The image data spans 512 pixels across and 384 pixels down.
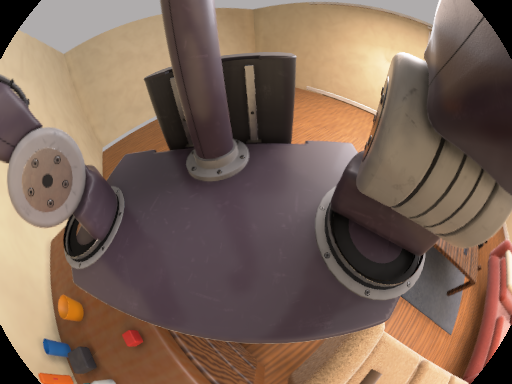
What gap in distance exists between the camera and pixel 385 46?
1.984 m

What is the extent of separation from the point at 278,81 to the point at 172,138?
18.9 cm

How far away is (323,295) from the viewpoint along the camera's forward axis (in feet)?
0.383

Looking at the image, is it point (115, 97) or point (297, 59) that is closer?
point (115, 97)

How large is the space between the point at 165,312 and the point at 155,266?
4.7cm

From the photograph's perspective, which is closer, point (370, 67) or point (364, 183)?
point (364, 183)

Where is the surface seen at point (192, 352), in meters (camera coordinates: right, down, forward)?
(-0.202, 0.512, 0.358)

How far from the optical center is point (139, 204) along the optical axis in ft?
0.624

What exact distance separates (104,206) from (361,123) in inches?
153.43

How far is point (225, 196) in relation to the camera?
192 mm

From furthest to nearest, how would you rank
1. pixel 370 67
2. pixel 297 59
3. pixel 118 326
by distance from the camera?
1. pixel 297 59
2. pixel 370 67
3. pixel 118 326

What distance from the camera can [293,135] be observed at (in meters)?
2.570

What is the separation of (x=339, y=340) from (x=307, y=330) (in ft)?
2.540

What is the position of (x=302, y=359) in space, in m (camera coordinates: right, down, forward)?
(0.329, 1.187, 0.789)

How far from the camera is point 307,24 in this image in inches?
111.51

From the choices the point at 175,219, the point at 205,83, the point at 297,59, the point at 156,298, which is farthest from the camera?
the point at 297,59

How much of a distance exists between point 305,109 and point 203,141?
12.144 ft

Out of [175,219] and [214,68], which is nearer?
[214,68]

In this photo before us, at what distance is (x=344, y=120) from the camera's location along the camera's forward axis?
2968 millimetres

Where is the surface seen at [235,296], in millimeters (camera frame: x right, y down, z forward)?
(-16, 84, 122)

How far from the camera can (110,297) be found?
110 mm

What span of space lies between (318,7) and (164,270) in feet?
17.322

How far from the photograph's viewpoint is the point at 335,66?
321.6 cm
